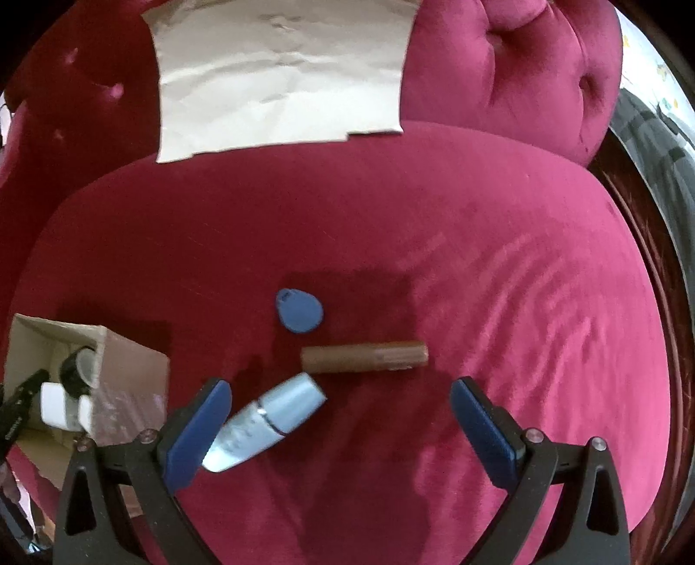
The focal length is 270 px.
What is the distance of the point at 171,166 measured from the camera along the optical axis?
0.833 feet

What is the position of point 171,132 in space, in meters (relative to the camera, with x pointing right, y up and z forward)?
(-0.224, 0.220, 0.244)

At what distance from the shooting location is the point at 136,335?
0.170 m

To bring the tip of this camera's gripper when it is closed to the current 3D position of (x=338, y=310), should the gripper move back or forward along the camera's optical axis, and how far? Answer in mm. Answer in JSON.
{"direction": "forward", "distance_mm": 47}

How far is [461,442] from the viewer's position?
0.143m

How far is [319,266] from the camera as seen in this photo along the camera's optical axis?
189mm

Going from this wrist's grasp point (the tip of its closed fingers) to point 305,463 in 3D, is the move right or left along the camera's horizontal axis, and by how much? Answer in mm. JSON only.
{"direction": "left", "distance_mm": 24}

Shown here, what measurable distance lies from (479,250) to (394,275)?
77 millimetres

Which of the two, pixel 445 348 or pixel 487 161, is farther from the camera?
pixel 487 161

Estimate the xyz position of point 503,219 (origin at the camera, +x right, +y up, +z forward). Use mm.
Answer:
(147, 75, 205)

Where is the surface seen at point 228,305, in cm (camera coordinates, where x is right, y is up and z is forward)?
(-8.2, -0.4, 17.9)

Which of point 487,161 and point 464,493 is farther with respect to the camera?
point 487,161

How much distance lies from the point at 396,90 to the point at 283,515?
1.386 ft

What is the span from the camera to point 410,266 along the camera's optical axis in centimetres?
18.7

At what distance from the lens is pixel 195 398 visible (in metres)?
0.086

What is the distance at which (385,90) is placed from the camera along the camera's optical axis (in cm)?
24.6

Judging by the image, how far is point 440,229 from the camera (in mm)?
199

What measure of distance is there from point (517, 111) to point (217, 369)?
466 millimetres

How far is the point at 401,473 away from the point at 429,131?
0.342m

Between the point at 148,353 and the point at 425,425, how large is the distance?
0.608 ft

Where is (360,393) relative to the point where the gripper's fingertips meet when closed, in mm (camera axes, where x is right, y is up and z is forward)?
(10, -20, 27)

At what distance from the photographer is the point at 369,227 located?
0.659ft

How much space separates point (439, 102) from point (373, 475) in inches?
15.58

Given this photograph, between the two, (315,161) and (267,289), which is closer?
(267,289)

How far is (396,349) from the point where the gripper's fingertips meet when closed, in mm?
37
